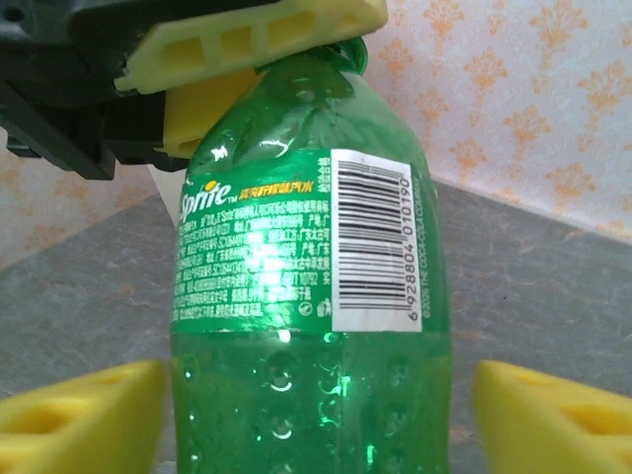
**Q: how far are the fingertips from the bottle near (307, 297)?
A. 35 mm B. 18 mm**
A

